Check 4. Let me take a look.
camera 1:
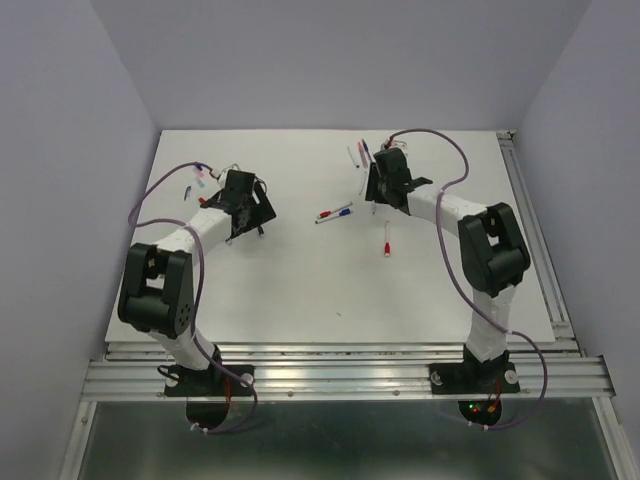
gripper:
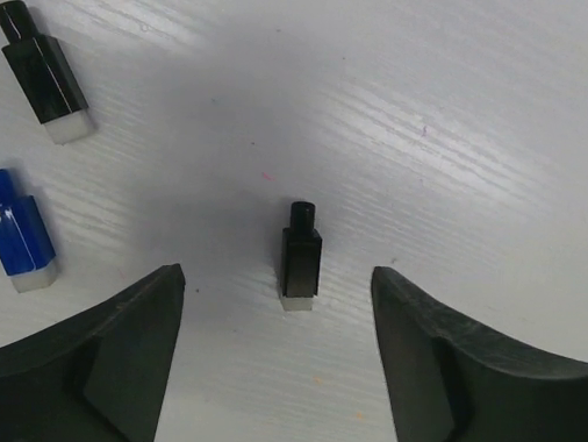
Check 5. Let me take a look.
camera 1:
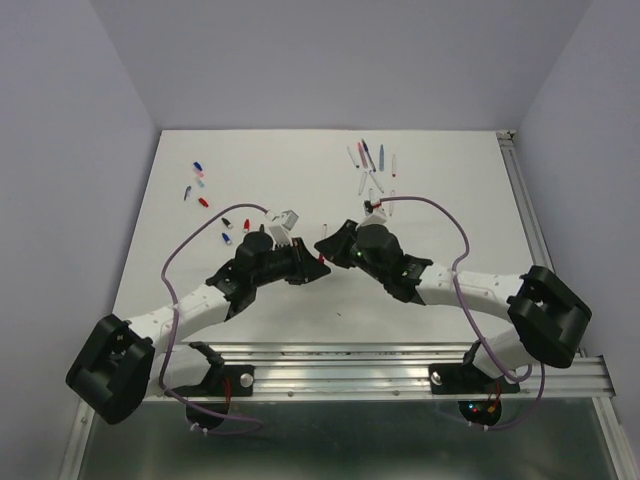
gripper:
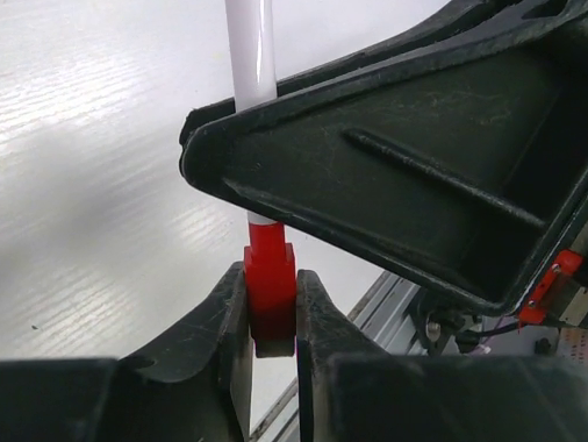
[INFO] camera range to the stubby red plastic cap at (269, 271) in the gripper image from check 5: 11.7cm
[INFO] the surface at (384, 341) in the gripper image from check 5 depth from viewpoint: 40.7cm
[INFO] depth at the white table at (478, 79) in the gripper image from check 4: 16.4cm
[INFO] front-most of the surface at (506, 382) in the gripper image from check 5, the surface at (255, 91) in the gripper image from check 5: the surface at (506, 382) in the gripper image from check 5
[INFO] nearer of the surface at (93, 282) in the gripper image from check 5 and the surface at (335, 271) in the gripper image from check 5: the surface at (93, 282) in the gripper image from check 5
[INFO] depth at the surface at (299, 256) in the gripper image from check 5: 33.5cm
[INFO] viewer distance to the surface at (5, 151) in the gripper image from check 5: 20.0cm
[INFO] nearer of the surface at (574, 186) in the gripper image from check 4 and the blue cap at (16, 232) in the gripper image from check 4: the blue cap at (16, 232) in the gripper image from check 4
